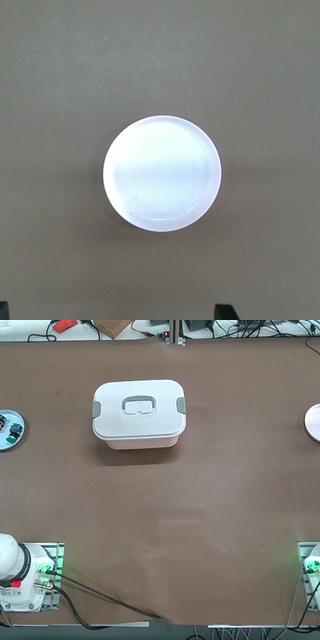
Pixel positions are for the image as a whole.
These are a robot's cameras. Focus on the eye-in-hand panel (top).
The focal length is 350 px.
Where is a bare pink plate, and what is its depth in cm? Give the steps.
Pixel: (161, 174)
Edge pixels: (103, 174), (221, 174)
Size in pixels = 221 - 103 = 118 px
True size ≈ 18.7 cm
Distance = focal length * true size / size in pixels = 350 * 18.7 / 118 = 55.5 cm
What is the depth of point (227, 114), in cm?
54.7
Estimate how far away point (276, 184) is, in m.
0.57
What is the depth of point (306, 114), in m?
0.55
